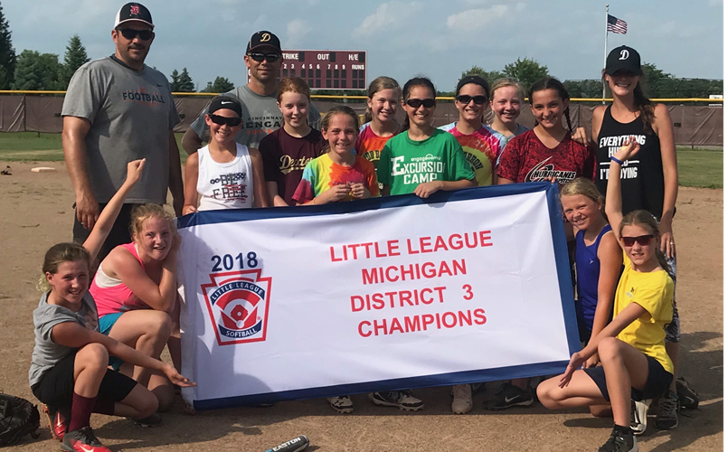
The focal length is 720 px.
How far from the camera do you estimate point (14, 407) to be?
12.8ft

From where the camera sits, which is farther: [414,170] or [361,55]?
[361,55]

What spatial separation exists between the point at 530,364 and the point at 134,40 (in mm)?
3412

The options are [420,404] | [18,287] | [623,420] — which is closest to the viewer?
[623,420]

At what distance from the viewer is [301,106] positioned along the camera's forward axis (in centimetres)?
494

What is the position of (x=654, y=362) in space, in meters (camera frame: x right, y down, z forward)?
(1.59, 0.75, 3.98)

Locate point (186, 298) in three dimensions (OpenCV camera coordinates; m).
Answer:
(-1.10, 0.45, 4.49)

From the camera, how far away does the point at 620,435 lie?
368cm

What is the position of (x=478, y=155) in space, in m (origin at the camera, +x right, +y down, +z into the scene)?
(0.80, -0.49, 5.07)

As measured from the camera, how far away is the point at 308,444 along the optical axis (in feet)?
12.7

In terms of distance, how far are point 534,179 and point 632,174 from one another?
0.60 meters

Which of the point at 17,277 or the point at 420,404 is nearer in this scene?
the point at 420,404

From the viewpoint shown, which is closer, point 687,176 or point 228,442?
point 228,442

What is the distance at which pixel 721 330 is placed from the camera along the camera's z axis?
248 inches

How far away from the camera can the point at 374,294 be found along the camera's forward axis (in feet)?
14.8

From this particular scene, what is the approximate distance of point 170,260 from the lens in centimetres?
437

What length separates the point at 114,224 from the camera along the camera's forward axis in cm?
494

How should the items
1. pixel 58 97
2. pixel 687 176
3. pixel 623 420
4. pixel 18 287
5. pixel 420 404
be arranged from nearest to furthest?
pixel 623 420
pixel 420 404
pixel 18 287
pixel 687 176
pixel 58 97

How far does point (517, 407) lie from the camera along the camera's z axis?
14.7ft

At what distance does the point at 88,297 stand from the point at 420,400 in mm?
2067

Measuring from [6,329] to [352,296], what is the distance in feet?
10.6

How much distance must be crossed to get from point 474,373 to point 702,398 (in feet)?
5.23

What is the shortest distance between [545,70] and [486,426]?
67.5 metres
